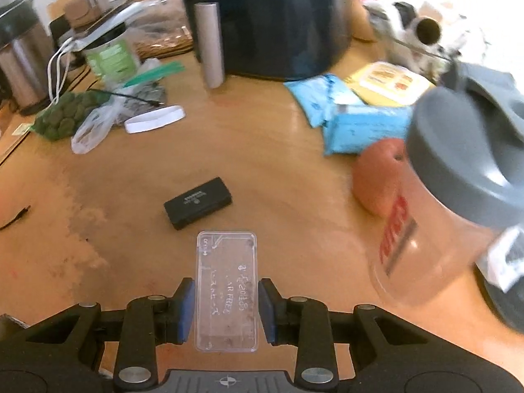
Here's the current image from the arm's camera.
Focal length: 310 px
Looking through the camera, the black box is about 12.9 in away.
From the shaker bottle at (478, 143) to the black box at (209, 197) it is 10.3 in.
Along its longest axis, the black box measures 2.7 in.
